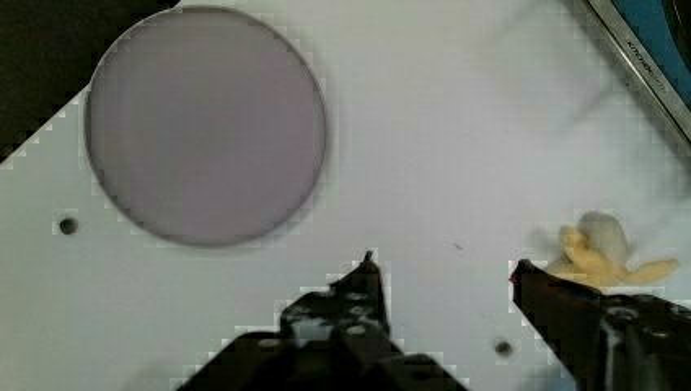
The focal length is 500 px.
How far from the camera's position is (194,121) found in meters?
0.48

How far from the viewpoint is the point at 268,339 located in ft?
0.34

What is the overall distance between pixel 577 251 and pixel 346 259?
0.783 ft

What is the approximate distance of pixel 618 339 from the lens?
0.12m

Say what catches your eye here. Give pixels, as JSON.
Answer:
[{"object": "bare tabletop", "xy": [424, 139]}]

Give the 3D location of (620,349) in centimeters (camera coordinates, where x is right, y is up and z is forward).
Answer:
(6.2, -3.7, 11.7)

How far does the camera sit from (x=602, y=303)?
0.424 feet

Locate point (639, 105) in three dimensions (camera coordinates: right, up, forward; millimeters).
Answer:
(300, 88, 526)

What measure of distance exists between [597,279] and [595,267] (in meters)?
0.01

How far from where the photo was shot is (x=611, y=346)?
0.12 metres

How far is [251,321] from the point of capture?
51.7cm

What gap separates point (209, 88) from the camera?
1.573 ft

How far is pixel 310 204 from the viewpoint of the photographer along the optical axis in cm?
52.2

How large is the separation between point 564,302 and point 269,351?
0.09m

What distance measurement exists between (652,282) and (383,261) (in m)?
0.28
